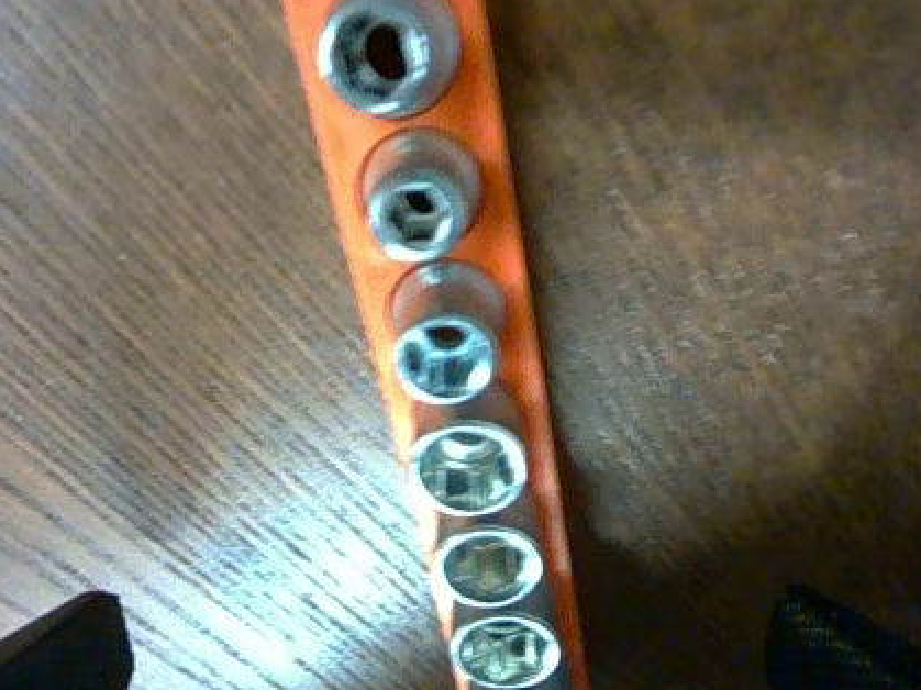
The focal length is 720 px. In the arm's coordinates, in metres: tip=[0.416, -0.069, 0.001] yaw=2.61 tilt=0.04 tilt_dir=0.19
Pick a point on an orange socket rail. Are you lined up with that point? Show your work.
Orange socket rail: at (462, 113)
Going straight down, the gripper lands at: (445, 627)
Gap right in the image: about 0.001 m
Gap up in the image: about 0.066 m
Image right, in the arm's axes = (cos(yaw), sin(yaw)) = (cos(2.61), sin(2.61)) = (-0.862, 0.507)
Image up, in the arm's axes = (-sin(yaw), cos(yaw)) = (-0.507, -0.862)
Move = gap right * image right + gap up * image up = 0.001 * (-0.862, 0.507) + 0.066 * (-0.507, -0.862) = (-0.034, -0.056) m
Target = tip + move = (0.416, -0.069) + (-0.034, -0.056) = (0.382, -0.125) m
Distance to move = sqrt((-0.034)^2 + (-0.056)^2) = 0.066 m
Lined up (within 0.02 m)? 0.066 >= 0.02, so no
